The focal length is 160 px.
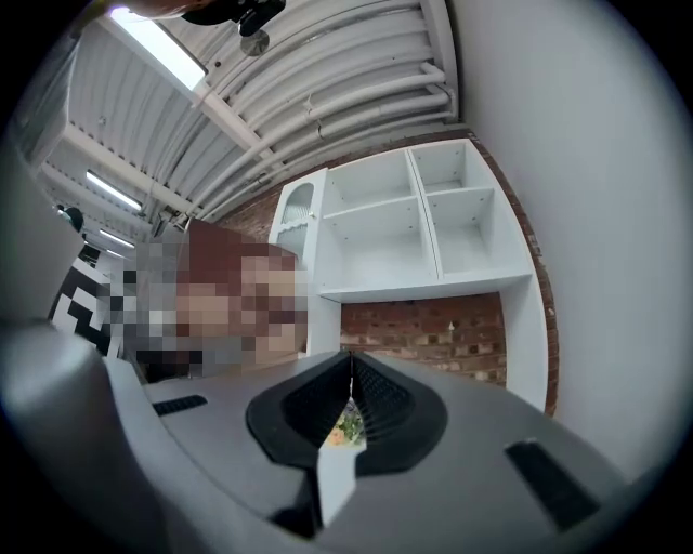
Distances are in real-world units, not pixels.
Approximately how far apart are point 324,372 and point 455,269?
72.3 cm

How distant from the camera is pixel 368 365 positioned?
8.7 centimetres

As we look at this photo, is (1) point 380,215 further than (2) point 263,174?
No

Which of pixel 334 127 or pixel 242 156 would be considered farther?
pixel 242 156

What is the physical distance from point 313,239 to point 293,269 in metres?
0.417

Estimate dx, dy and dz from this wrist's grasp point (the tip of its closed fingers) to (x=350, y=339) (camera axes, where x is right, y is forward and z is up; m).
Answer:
(0.013, 0.666, -0.271)

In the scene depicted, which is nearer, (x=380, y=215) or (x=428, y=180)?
(x=380, y=215)

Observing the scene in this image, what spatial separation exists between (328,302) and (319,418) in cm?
58.6

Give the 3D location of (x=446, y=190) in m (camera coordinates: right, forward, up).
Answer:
(0.342, 0.488, 0.291)

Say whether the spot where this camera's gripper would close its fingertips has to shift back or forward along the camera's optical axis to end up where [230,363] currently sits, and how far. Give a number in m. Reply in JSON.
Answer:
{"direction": "forward", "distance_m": 0.020}

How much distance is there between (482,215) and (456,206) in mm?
150

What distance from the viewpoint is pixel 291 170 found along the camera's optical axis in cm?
143.6

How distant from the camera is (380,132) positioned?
3.527 ft

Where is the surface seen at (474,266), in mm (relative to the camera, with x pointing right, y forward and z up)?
(535, 596, 30)

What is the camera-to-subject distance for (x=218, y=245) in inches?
5.45

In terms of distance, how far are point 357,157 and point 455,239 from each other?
1.070 m

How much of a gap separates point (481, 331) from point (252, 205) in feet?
7.452

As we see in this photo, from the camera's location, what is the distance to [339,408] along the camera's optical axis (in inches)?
3.61

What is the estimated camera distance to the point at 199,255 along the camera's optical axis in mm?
122

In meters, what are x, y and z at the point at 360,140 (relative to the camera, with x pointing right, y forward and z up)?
(0.091, 1.150, 1.126)

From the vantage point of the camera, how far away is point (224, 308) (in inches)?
5.40

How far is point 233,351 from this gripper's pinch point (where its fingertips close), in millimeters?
111

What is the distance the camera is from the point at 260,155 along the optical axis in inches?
51.23

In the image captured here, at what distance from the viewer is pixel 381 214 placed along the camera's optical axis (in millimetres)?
633

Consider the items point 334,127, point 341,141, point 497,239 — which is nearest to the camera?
point 497,239

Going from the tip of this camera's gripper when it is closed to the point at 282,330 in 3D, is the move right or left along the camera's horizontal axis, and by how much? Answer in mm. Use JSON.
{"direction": "left", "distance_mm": 81}

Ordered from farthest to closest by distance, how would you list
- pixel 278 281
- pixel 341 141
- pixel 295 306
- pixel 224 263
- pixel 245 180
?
1. pixel 245 180
2. pixel 341 141
3. pixel 295 306
4. pixel 278 281
5. pixel 224 263
